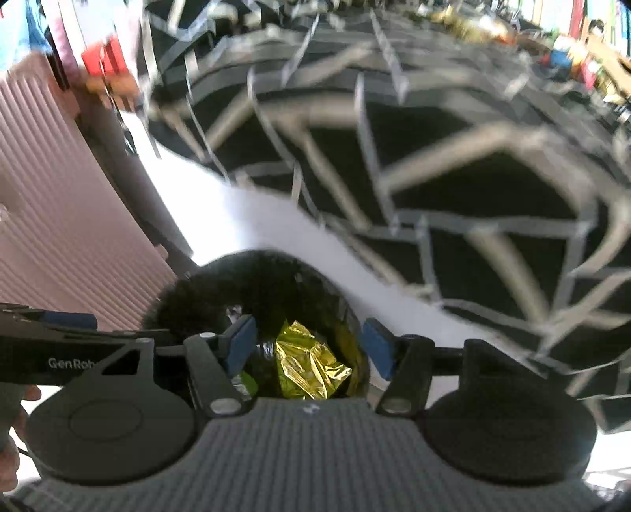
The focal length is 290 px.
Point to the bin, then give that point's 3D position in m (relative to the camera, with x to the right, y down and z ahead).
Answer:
[205, 291], at (-0.167, 0.062, 0.435)

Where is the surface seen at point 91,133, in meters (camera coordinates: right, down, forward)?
(-0.457, -0.245, 0.443)

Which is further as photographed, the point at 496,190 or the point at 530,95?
the point at 530,95

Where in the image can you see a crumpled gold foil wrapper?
[308,360]

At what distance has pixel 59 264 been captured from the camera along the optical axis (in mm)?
423

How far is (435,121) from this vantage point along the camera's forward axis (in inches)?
5.05

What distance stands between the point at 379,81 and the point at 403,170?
6.3 centimetres

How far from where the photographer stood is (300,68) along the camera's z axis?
17.3cm

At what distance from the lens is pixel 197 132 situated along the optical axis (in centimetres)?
21.7

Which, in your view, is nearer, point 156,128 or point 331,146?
point 331,146

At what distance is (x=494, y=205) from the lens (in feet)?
0.400

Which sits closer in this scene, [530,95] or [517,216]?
[517,216]

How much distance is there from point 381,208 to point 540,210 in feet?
0.298

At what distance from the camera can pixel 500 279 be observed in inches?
5.70

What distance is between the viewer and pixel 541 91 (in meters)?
0.166

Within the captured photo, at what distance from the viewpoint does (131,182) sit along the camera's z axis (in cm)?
63.3

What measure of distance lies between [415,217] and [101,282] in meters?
0.659

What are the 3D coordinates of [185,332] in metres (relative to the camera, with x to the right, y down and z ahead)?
(-0.199, 0.125, 0.416)

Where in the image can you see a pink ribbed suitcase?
(59, 220)

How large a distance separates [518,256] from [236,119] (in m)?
0.194
